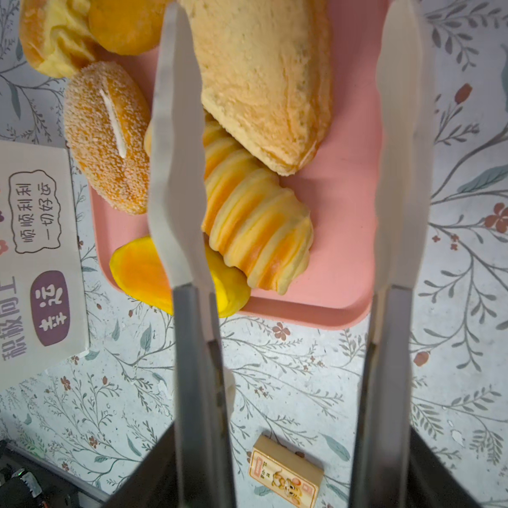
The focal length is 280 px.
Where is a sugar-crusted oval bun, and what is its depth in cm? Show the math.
Position in the image: (106, 115)
Edges: (66, 137), (143, 138)
Apparent span = √((143 − 66)² + (138 − 137)²) = 77 px
Physical span ≈ 5.4 cm
Depth = focal length × physical span ÷ apparent span = 280 × 5.4 ÷ 77 = 19.6 cm
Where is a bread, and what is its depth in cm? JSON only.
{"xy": [261, 41], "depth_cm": 15.0}
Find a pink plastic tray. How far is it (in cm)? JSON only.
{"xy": [326, 300], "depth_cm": 20.4}
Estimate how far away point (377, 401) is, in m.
0.061
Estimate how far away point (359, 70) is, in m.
0.174
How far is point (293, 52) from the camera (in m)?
0.146
